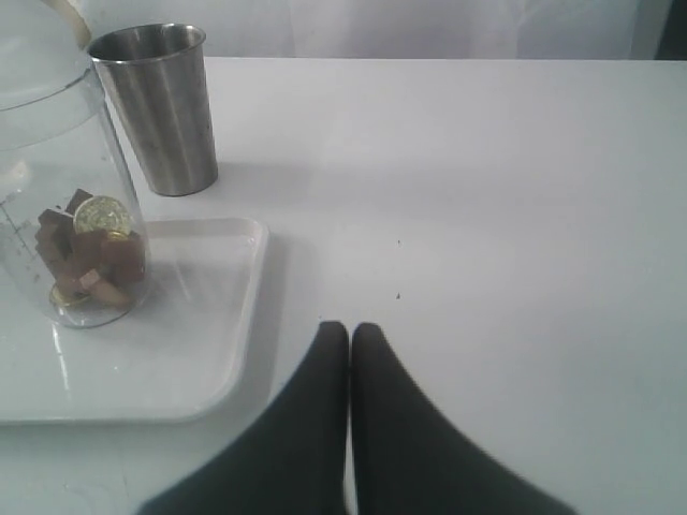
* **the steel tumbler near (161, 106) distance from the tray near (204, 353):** 20.3 centimetres
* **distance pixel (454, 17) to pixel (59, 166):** 60.0 centimetres
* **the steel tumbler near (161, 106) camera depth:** 41.5 centimetres
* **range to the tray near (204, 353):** 32.4 centimetres
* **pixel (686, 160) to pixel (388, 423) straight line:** 50.3 centimetres
